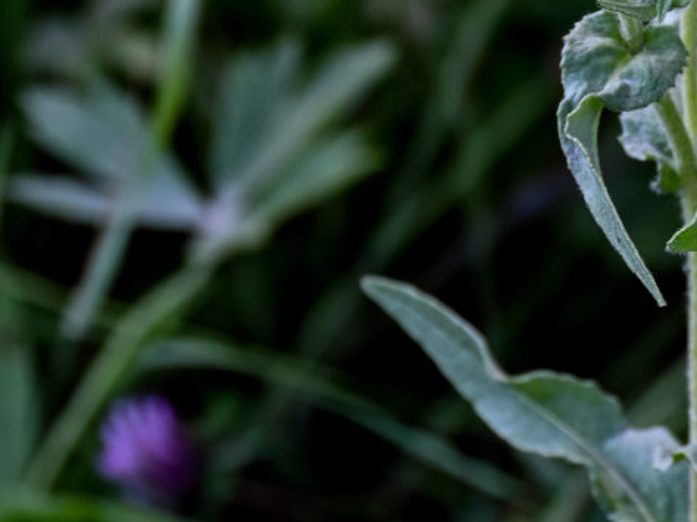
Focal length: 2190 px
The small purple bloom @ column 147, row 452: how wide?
Approximately 16 mm
